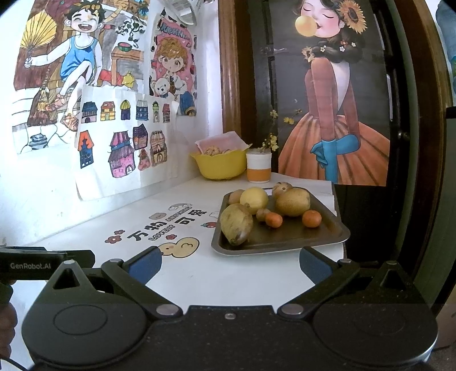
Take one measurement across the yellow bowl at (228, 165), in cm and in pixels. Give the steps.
Actual size ~ 9.0 cm
Opposite edges: (219, 154), (222, 179)
Size in pixels = sqrt((222 - 219)**2 + (179 - 154)**2) = 25 px
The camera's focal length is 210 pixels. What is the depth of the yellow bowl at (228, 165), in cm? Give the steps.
Distance from the camera = focal length * actual size / size in pixels = 210 * 9.0 / 25 = 75.6 cm
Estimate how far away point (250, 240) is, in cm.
34.5
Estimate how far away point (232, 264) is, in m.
0.285
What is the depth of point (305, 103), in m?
1.002
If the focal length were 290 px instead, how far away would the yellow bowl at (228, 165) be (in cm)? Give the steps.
Distance from the camera = focal length * actual size / size in pixels = 290 * 9.0 / 25 = 104.4 cm
